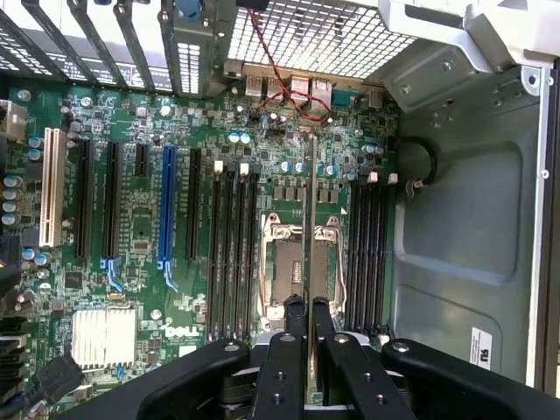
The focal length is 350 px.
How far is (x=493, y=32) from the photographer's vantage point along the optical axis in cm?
17.9

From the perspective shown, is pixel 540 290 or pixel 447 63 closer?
pixel 540 290

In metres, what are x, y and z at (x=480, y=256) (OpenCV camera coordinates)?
(0.134, 0.029, 0.228)

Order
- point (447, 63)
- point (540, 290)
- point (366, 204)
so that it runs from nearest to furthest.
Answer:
point (540, 290)
point (447, 63)
point (366, 204)

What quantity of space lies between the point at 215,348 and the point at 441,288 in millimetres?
220

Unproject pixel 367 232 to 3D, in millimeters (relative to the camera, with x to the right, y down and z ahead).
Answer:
(82, 17, 321)

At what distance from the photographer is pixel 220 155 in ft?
0.940

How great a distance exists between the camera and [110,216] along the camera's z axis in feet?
0.860

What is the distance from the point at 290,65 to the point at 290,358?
22.4 cm

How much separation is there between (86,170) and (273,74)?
0.530 ft

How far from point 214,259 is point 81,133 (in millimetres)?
143

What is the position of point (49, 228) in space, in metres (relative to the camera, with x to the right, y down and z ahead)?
(-0.167, 0.011, 0.248)

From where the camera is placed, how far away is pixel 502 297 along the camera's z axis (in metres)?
0.209

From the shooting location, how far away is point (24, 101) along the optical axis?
0.833 ft

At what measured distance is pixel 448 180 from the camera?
0.265m

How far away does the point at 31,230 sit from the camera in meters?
0.253

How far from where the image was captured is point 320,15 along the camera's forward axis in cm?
18.2

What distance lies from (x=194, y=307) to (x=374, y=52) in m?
0.237

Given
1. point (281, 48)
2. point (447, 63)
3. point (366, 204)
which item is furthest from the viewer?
point (366, 204)

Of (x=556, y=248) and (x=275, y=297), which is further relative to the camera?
(x=275, y=297)

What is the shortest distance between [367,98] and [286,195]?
11.2 centimetres

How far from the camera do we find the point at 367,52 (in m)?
0.232
